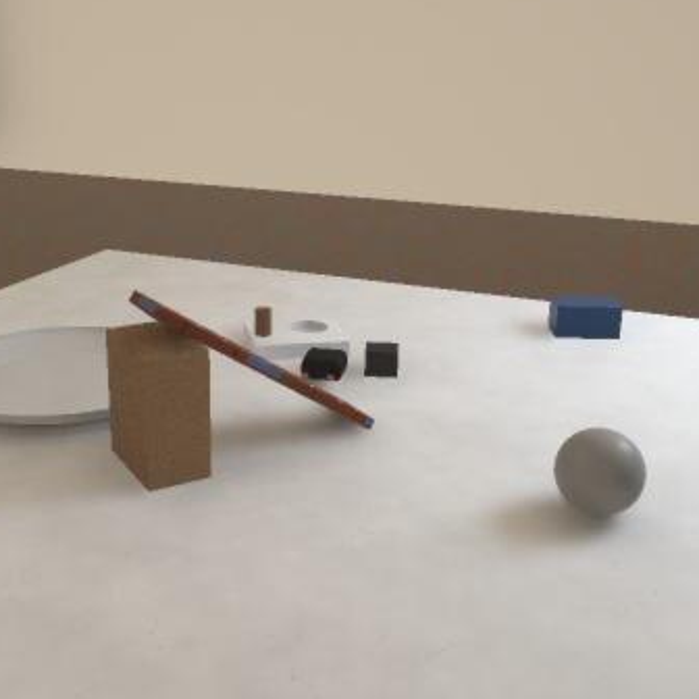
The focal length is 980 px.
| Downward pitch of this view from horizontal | 19 deg |
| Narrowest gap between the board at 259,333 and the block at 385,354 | 0.032 meters |
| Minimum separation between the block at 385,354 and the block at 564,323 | 0.189 meters |
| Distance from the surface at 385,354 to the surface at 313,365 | 0.065 meters |
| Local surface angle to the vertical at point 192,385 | 0 deg |
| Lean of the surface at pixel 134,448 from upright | 0 deg |
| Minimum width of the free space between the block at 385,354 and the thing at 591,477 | 0.233 meters |
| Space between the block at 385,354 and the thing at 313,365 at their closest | 0.016 meters |
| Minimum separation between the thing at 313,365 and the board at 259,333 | 0.025 meters |
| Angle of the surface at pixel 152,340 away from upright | 90 deg |
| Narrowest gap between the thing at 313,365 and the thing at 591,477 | 0.240 meters |
